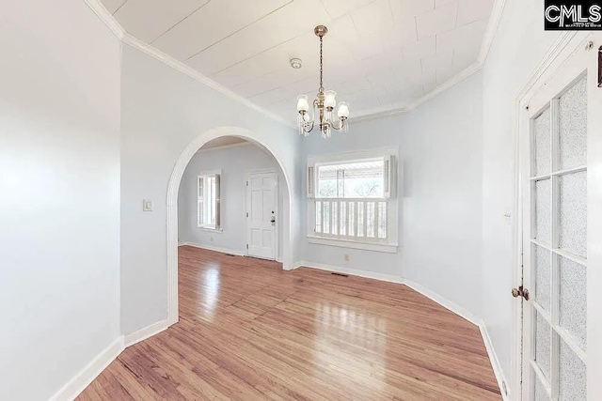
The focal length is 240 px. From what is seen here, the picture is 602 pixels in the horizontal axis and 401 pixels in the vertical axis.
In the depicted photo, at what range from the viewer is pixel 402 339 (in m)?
2.35

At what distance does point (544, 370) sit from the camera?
1171 millimetres

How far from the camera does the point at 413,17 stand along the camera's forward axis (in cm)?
190

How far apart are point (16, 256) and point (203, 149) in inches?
219

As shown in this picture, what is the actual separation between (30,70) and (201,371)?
2.33 metres

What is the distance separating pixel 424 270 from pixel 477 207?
1303 mm

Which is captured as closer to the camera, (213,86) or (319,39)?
(319,39)

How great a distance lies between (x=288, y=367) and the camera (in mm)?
1959

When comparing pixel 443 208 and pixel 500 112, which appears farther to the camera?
pixel 443 208

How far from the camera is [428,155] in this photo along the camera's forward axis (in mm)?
3357

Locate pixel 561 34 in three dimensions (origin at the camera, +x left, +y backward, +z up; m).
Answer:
(-1.03, -0.95, 0.66)

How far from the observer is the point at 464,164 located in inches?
108

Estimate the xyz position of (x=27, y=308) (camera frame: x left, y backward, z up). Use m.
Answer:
(1.59, -1.41, -0.63)

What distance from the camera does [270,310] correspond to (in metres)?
2.99

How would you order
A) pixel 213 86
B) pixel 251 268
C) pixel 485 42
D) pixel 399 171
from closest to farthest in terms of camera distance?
1. pixel 485 42
2. pixel 213 86
3. pixel 399 171
4. pixel 251 268

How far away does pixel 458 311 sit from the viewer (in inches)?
112

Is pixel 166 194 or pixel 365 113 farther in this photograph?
pixel 365 113

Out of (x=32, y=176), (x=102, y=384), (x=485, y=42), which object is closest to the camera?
(x=32, y=176)

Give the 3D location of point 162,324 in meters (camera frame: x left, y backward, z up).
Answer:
(1.44, -2.49, -1.29)

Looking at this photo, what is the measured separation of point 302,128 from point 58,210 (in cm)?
194

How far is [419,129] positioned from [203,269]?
453cm

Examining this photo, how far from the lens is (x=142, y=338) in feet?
7.63

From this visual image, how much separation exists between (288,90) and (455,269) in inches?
122
